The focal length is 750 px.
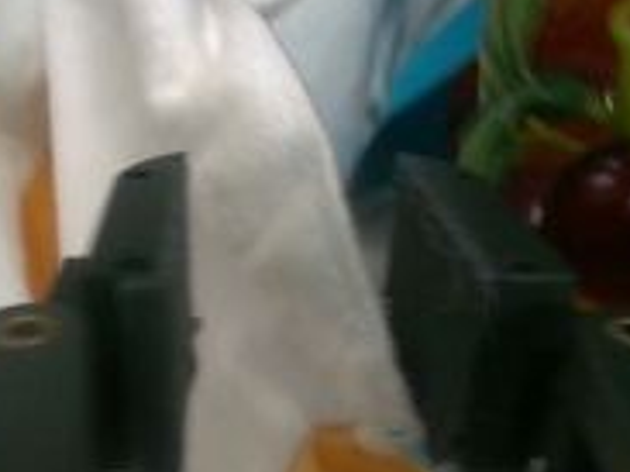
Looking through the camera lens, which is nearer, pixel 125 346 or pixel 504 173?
pixel 125 346

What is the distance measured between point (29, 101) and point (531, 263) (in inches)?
4.61

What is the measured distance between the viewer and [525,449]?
87mm

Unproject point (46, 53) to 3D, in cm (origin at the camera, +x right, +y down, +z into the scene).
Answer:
(-5.7, -3.9, 15.6)

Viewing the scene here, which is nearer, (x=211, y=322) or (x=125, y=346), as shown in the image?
(x=125, y=346)

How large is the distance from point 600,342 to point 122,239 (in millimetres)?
55

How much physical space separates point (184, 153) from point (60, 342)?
0.043m

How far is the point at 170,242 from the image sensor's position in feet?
0.297

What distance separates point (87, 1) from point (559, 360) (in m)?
0.102

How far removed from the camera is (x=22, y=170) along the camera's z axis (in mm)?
154

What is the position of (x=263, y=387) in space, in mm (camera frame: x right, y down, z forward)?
(-11, 31, 150)

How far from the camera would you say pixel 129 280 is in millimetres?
82

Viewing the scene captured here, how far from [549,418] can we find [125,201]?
5.9cm

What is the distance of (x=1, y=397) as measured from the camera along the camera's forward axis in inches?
2.67

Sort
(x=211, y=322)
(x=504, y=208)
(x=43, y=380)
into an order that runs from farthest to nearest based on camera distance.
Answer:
(x=211, y=322), (x=504, y=208), (x=43, y=380)

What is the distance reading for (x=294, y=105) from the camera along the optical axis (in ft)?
0.348

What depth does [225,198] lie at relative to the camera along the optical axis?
0.110 meters

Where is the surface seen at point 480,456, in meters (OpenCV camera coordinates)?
(0.019, 0.025, 0.086)

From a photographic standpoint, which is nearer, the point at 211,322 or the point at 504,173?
the point at 504,173

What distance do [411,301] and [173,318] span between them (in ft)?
0.108

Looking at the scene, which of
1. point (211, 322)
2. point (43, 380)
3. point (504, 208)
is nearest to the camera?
point (43, 380)

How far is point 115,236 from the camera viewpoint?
0.091 metres

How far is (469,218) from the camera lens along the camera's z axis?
0.095 m
